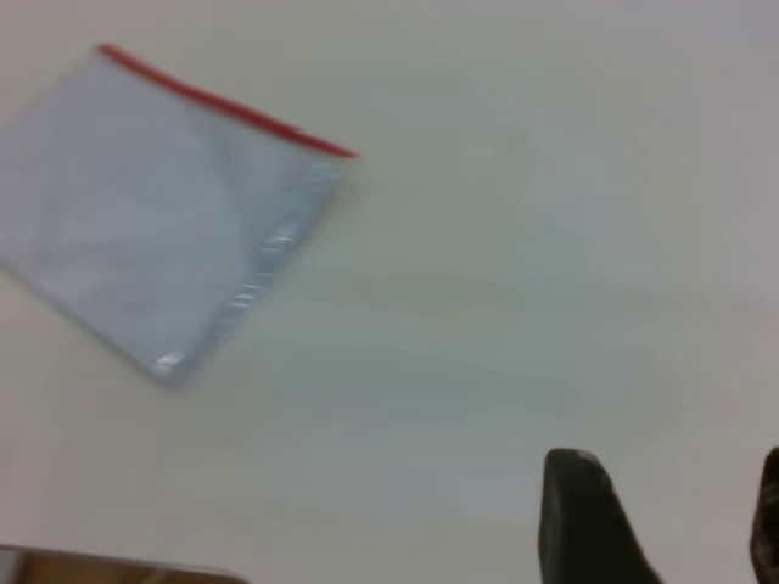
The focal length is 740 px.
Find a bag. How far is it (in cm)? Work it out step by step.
Location: (160, 219)
Opposite edges: (62, 312), (217, 97)
Span in pixels = √((217 − 62)² + (312 − 97)²) = 265 px
Actual span ≈ 23.3 cm
Depth = focal length × actual span / span in pixels = 740 × 23.3 / 265 = 65.1 cm
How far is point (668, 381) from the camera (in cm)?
50.4
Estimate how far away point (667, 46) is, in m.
0.64
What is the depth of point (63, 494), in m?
0.51
